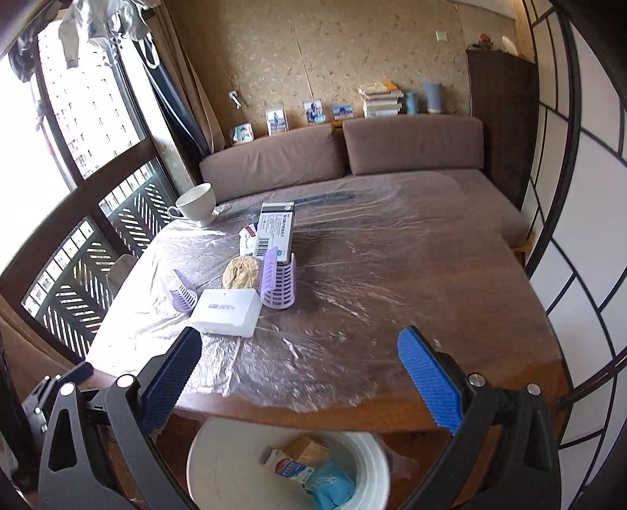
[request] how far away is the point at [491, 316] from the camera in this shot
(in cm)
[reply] approximately 19.5 cm
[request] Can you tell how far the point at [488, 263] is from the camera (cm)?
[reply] approximately 24.0 cm
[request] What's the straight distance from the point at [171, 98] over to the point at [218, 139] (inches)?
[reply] approximately 18.9 in
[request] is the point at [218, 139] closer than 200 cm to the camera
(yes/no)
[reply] yes
